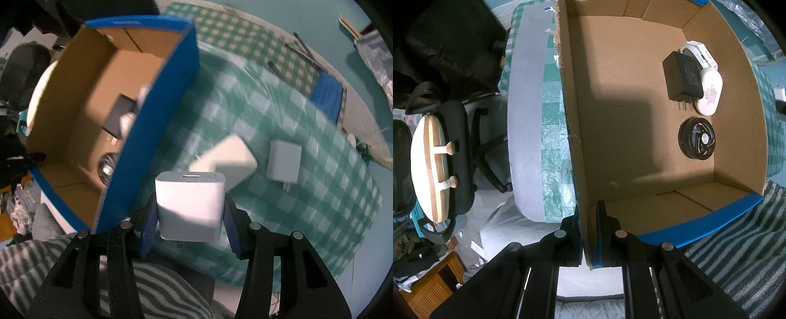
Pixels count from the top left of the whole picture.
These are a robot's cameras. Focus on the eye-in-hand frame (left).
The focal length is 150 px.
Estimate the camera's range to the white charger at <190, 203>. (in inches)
4.1
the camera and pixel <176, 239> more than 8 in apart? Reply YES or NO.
NO.
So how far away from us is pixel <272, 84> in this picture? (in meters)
0.210
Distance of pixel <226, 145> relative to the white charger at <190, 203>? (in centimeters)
11.8
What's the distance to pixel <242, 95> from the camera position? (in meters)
0.218
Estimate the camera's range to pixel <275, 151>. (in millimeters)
193
